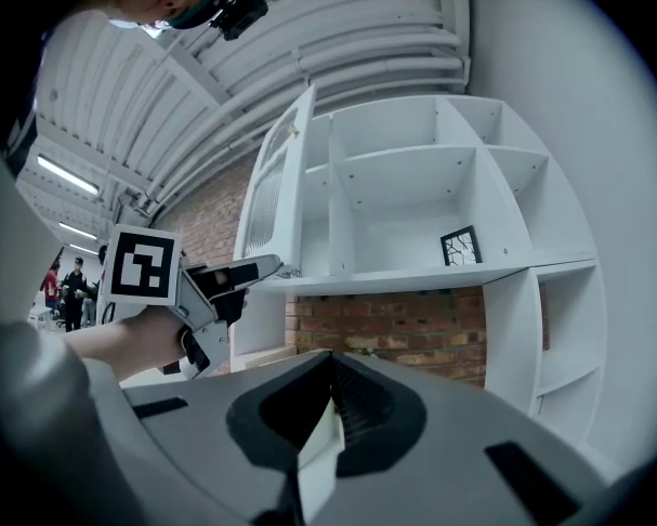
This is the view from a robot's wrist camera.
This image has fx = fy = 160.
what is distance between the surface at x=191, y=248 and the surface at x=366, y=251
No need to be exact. 140cm.
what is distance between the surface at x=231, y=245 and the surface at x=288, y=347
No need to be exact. 74cm.
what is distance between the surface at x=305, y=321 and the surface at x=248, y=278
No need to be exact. 50cm.
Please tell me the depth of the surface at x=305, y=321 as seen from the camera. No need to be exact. 63cm.
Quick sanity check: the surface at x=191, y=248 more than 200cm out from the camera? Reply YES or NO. NO.
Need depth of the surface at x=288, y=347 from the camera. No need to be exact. 52cm.
